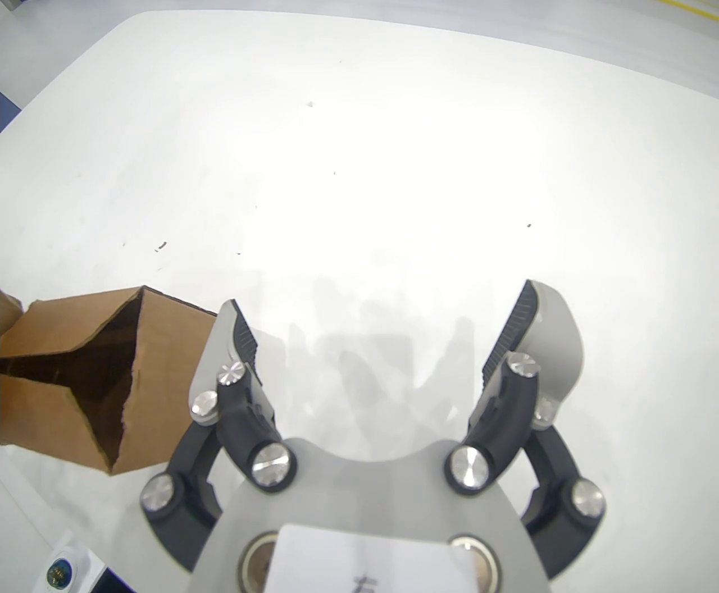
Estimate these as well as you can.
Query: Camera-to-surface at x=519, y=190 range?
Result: About 22.6 centimetres.
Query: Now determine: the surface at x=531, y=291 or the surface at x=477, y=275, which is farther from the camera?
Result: The surface at x=477, y=275.
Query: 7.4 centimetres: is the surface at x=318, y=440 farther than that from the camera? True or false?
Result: True.
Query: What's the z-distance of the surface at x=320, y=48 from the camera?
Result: About 33.4 centimetres.
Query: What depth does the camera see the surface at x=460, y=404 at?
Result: About 16.7 centimetres.
